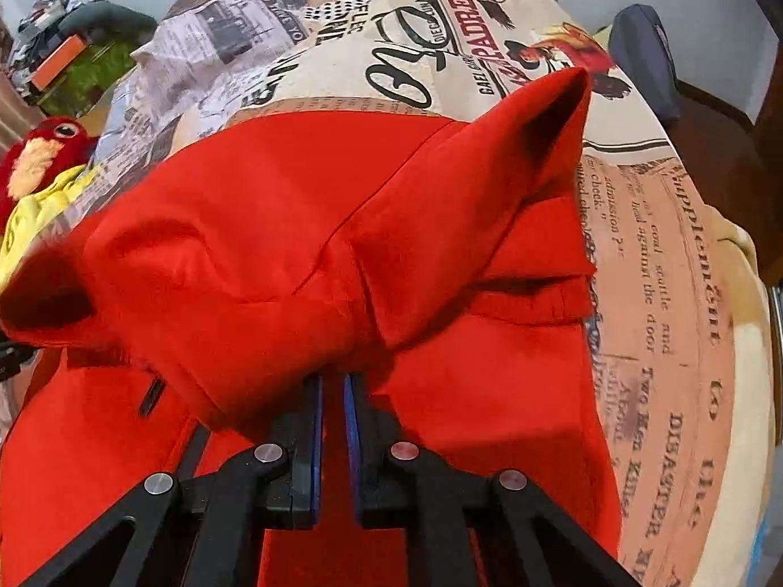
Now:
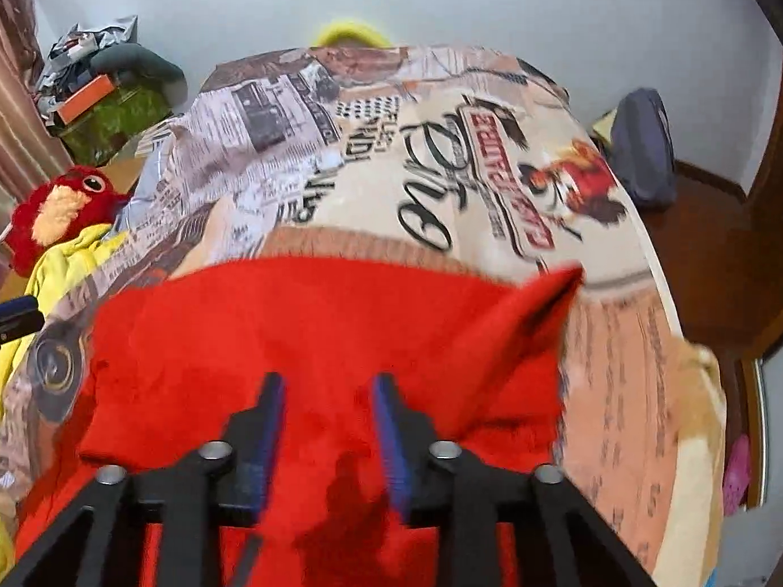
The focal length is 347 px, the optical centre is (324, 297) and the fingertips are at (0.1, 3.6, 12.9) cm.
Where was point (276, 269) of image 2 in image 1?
[228, 138]
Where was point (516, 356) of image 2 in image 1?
[522, 197]
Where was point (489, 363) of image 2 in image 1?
[479, 188]
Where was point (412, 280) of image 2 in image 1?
[381, 122]
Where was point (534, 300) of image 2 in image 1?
[528, 101]
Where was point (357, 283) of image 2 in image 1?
[315, 131]
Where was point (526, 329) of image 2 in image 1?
[526, 152]
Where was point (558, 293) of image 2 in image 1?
[560, 99]
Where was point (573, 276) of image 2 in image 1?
[579, 80]
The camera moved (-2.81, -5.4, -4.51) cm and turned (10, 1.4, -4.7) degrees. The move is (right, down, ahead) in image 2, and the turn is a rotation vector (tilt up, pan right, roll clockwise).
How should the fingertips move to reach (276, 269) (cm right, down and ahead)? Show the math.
In image 1: (228, 138)
Lens distortion: too large to triangulate
Depth ≈ 29.3 cm
Right of the camera = (x − centre x) × depth / focal length = (276 − 324) × 29.3 / 347 = -4.1 cm
Down from the camera = (y − centre y) × depth / focal length = (269 − 297) × 29.3 / 347 = -2.4 cm
Offset = (right, down, depth) − fingertips = (-4.1, -2.4, 29.3) − (0.1, 3.6, 12.9) = (-4.2, -6.0, 16.4) cm
Between the fingers? no
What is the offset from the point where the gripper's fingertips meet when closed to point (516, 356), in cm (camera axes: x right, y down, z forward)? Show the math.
In image 1: (522, 197)
Lens distortion: too large to triangulate
Depth ≈ 19.6 cm
Right of the camera ≈ 12.3 cm
Down from the camera ≈ 3.7 cm
Offset = (right, down, depth) − fingertips = (12.3, 3.7, 19.6) − (0.1, 3.6, 12.9) = (12.2, 0.1, 6.7) cm
Between the fingers? no
